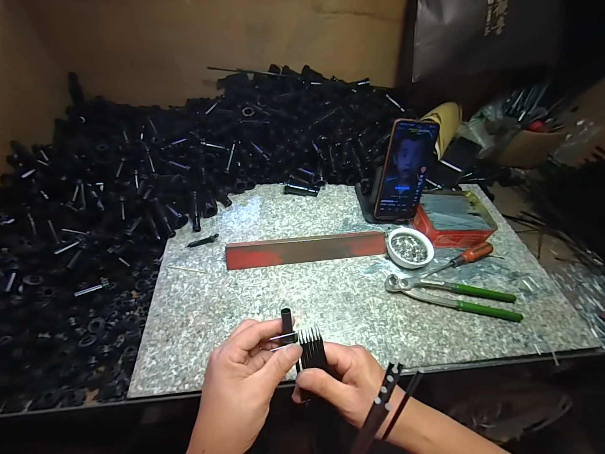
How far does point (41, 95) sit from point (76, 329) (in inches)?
18.95

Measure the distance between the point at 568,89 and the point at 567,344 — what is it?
2.208 feet

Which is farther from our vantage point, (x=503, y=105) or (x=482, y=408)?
(x=482, y=408)

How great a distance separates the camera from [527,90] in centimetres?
61.9

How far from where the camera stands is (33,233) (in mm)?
401

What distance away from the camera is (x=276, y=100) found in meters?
0.56

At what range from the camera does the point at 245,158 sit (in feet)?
1.73

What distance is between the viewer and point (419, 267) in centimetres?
44.5

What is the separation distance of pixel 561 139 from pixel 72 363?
1.09 m

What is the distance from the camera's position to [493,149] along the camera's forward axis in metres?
0.67

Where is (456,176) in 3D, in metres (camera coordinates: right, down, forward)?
(0.317, -0.104, 0.546)

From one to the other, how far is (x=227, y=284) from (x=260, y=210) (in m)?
0.16

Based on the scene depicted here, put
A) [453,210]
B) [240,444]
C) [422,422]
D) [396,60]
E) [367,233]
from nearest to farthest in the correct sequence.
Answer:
[240,444] < [422,422] < [367,233] < [453,210] < [396,60]

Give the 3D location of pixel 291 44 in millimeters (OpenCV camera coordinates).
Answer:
(-24, -397, 577)

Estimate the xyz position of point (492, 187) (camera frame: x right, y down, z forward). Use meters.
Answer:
(0.470, -0.097, 0.658)

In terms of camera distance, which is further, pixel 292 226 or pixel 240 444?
pixel 292 226

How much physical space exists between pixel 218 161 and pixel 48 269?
300 mm

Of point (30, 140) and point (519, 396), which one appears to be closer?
point (30, 140)

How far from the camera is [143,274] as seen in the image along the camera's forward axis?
40.6 cm

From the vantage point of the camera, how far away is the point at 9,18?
18.03 inches

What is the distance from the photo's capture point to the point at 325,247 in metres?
0.44

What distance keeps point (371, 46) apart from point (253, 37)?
258mm

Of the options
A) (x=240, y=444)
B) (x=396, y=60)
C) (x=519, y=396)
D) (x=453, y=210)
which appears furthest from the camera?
(x=519, y=396)
